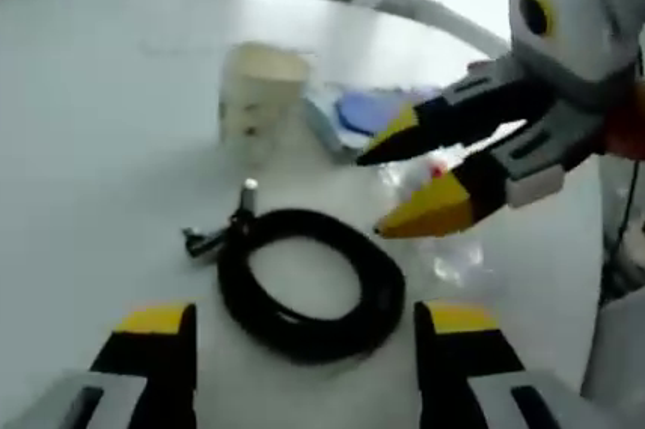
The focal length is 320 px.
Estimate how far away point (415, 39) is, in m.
1.02
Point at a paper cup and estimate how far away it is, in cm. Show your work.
Pixel: (262, 100)
Endpoints: (219, 95), (292, 115)
Size in pixels = √((292 - 219)² + (115 - 95)²) = 76 px
Real size ≈ 5.3 cm
Distance = focal length × real size / size in pixels = 320 × 5.3 / 76 = 22.3 cm
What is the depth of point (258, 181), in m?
0.23
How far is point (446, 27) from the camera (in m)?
2.23
